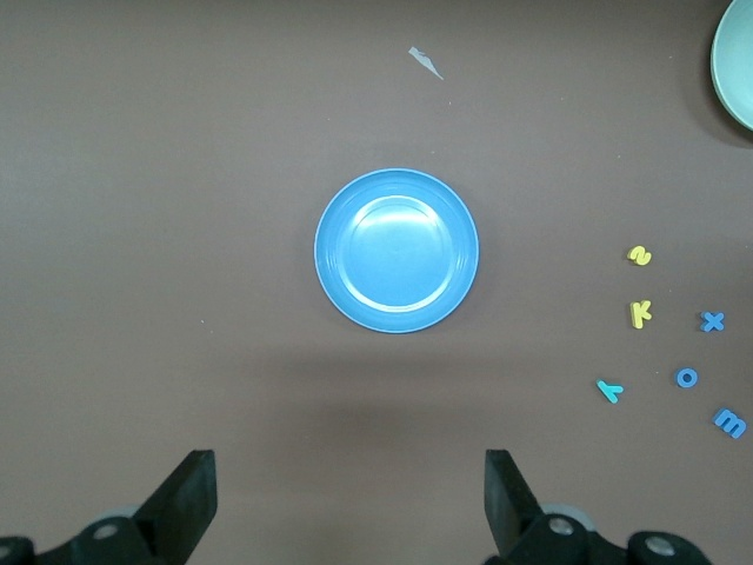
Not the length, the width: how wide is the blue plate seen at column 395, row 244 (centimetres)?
about 19.5 cm
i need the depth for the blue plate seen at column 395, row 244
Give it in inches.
about 22.1 in
